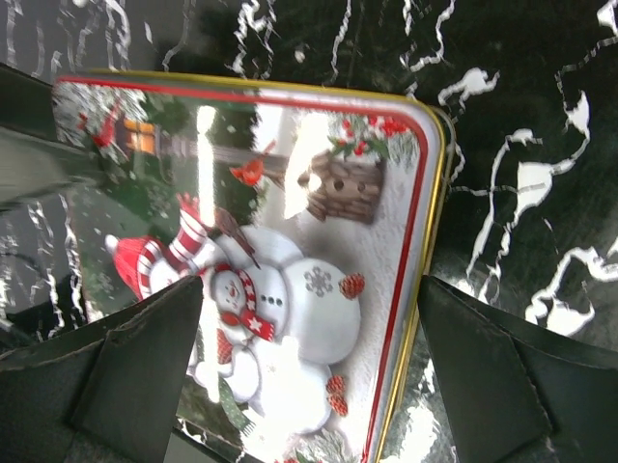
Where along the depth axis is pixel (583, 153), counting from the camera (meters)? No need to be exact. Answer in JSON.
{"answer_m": 0.15}
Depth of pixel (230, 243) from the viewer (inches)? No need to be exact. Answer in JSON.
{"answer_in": 6}
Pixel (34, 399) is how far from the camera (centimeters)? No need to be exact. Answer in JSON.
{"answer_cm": 6}
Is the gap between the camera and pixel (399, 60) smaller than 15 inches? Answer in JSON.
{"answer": true}
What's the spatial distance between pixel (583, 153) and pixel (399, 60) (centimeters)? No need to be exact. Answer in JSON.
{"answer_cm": 8}
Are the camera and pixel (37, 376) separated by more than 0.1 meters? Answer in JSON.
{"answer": false}
